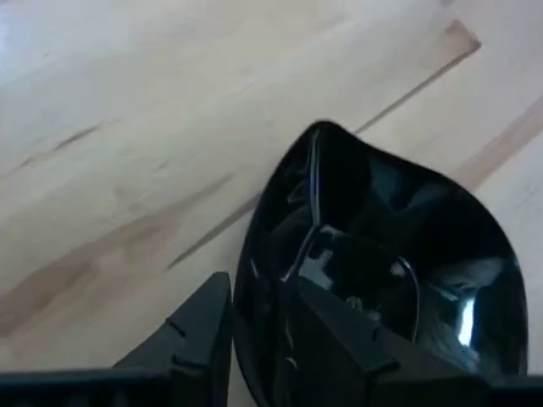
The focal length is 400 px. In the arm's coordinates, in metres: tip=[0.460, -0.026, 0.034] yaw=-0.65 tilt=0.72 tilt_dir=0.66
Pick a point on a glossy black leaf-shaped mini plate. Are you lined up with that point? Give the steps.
Glossy black leaf-shaped mini plate: pixel (384, 274)
Spot straight below the gripper: (265, 291)
Error right in the image ≈ 0.037 m
Error up in the image ≈ 0.006 m
Image right, in the arm's axes = (cos(yaw), sin(yaw)) = (cos(-0.65), sin(-0.65)) = (0.796, -0.605)
Image up, in the arm's axes = (-sin(yaw), cos(yaw)) = (0.605, 0.796)
Move = error right × image right + error up × image up = 0.037 × (0.796, -0.605) + 0.006 × (0.605, 0.796) = (0.033, -0.018) m
Goal = tip + move = (0.460, -0.026) + (0.033, -0.018) = (0.493, -0.044) m
Length of the move = √(0.033² + (-0.018)²) = 0.038 m
Lined up (within 0.02 m)? 0.038 ≥ 0.02, so no
